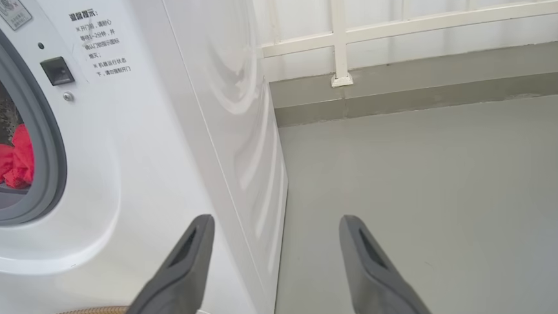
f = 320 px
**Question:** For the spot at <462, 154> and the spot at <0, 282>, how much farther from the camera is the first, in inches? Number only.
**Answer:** 16.2

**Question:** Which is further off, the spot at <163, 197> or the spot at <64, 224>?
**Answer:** spot at <64, 224>

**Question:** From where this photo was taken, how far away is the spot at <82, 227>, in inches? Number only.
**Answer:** 15.3

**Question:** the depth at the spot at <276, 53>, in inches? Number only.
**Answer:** 48.8

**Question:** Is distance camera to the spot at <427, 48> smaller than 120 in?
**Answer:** Yes.

